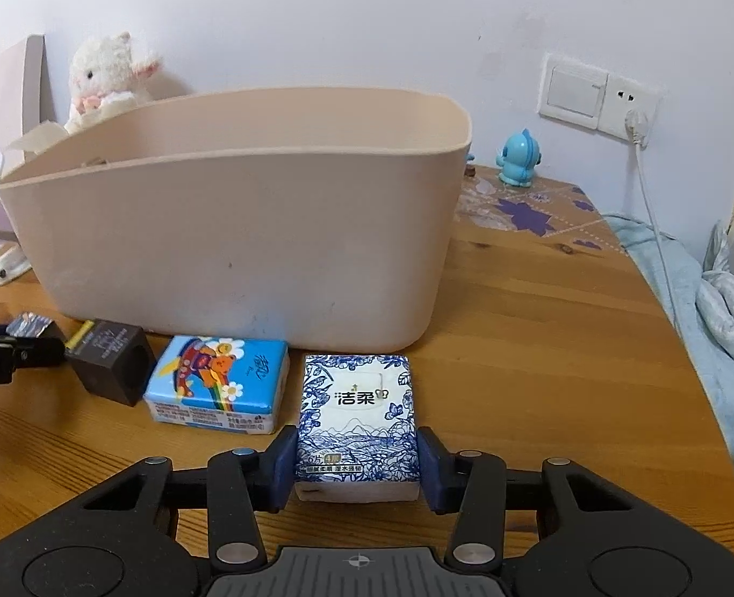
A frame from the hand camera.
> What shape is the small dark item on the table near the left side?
It is a box shape, close to a cube.
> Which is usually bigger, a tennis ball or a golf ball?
A tennis ball.
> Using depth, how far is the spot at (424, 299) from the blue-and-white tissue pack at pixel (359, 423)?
About 0.080 meters
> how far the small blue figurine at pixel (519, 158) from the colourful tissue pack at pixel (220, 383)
About 0.414 meters
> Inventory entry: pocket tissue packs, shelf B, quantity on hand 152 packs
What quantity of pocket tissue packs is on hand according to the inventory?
The inventory lists 152 packs on hand.
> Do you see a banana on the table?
No, there isn't one.
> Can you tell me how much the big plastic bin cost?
No, I can't tell its price.
